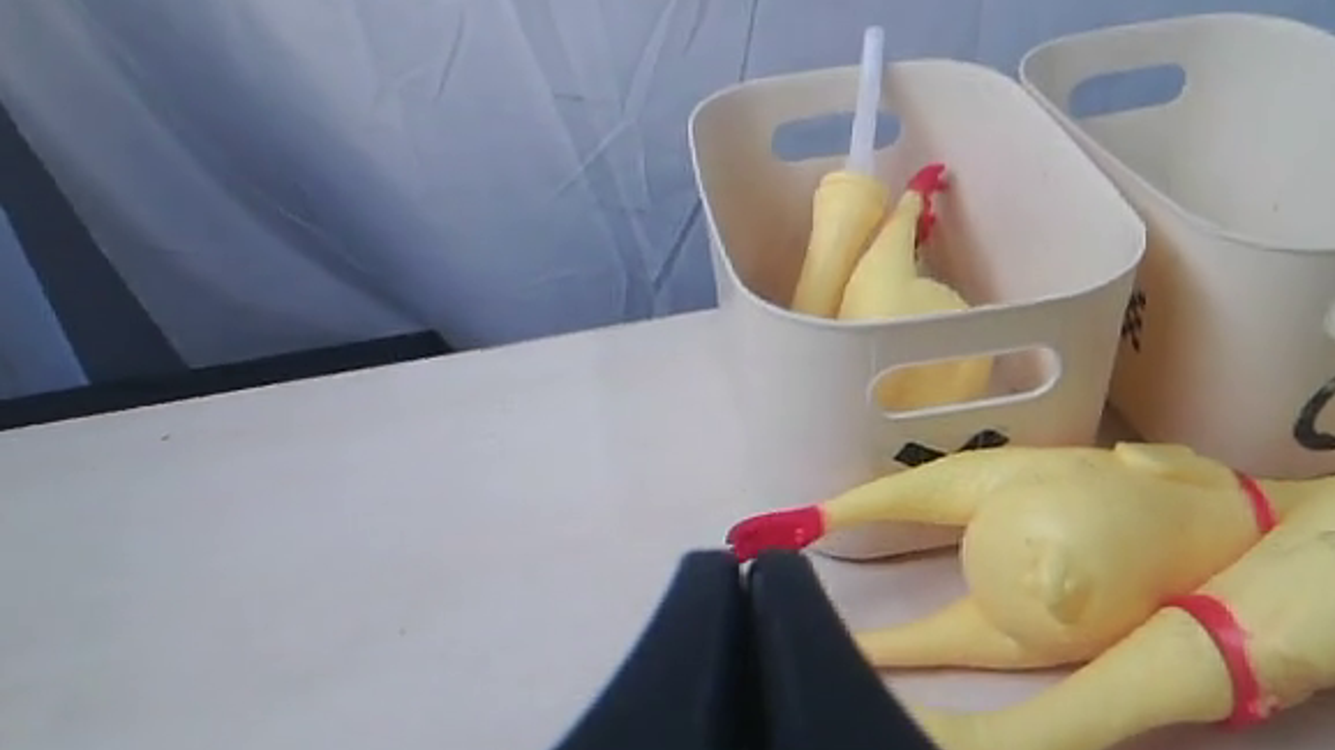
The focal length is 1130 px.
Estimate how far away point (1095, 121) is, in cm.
69.3
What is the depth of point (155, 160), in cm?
85.4
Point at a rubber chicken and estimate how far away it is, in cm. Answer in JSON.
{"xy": [1079, 541], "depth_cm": 42.7}
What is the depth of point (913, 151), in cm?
67.1
